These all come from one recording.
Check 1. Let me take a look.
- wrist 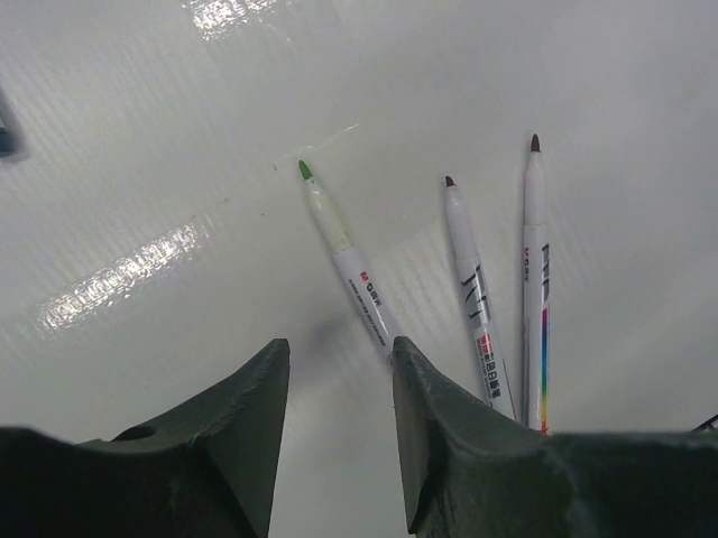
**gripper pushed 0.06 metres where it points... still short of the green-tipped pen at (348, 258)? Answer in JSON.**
{"result": false}

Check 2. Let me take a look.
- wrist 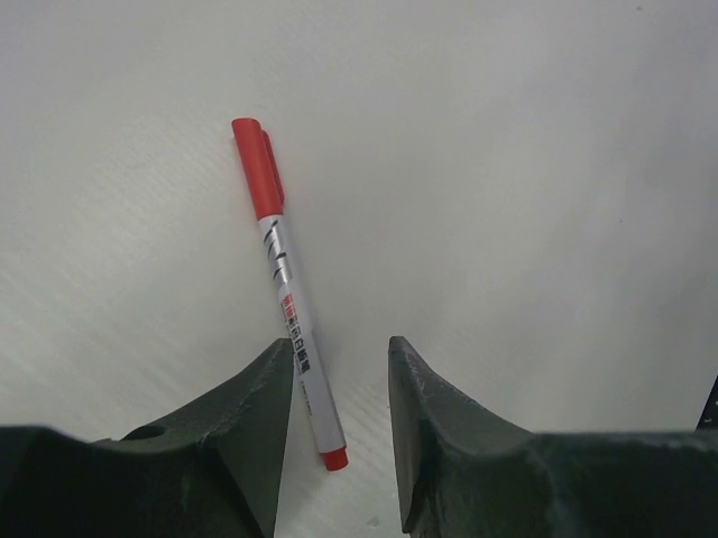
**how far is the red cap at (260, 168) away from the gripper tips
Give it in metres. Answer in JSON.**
{"result_m": 0.077}

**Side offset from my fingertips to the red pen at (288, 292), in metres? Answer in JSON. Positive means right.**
{"right_m": -0.021}

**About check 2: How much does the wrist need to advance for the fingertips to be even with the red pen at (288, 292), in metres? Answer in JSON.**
{"result_m": 0.028}

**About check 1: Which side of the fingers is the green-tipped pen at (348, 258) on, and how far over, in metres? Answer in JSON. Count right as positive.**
{"right_m": 0.002}

